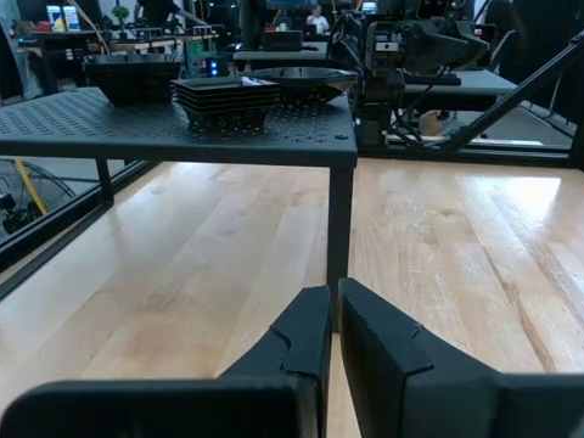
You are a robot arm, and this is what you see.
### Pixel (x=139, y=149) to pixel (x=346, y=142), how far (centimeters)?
13.4 cm

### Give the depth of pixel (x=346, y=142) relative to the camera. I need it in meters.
0.260 m

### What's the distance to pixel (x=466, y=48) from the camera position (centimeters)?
48.7 cm

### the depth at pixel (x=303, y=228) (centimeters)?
49.7 cm

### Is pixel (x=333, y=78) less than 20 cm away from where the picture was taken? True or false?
false

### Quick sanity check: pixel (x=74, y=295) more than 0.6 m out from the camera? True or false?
false

